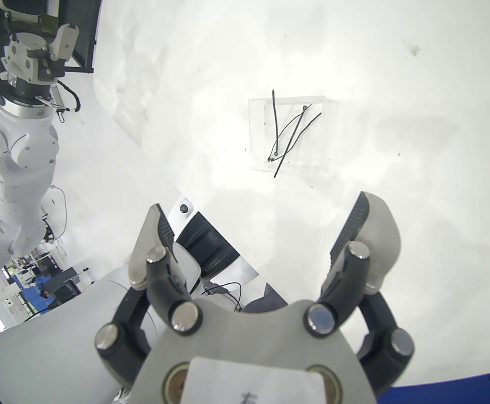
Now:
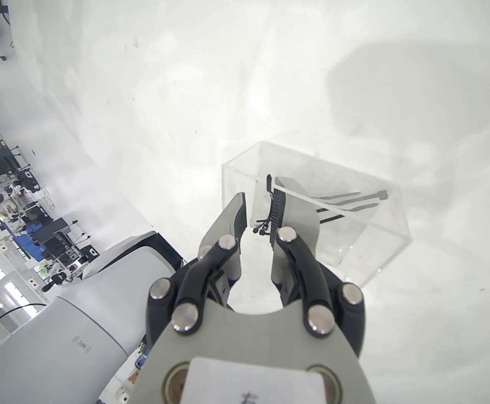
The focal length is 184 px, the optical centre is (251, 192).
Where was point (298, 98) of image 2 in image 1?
[278, 76]
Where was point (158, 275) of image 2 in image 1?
[185, 266]
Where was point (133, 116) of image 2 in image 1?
[190, 111]
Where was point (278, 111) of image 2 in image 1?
[271, 84]
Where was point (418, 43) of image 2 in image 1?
[316, 44]
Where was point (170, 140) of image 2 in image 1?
[214, 119]
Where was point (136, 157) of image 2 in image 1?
[187, 139]
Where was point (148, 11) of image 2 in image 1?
[207, 54]
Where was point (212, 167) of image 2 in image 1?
[239, 127]
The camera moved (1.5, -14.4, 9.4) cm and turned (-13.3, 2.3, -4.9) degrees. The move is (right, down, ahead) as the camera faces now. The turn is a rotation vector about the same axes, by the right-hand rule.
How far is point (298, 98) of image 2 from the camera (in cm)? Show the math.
In image 1: (278, 76)
Lens distortion: small
Without the rotation = (278, 76) rotated by (13.3, -2.3, 4.9) degrees = (289, 9)
Disparity in y = 9 − 98 = -89 px
Pixels from centre = 9 − 192 = -183 px
Depth = (focal length × move down − pixels from centre × move ahead) / disparity = (184 × (-14.4) − (-183) × 9.4) / (-89) = (-2649.6 − (-1720.2)) / (-89) = -929.4 / (-89) = 10.4 cm
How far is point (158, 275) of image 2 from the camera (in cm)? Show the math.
In image 1: (185, 266)
Lens distortion: too large to triangulate
Depth ≈ 46.5 cm
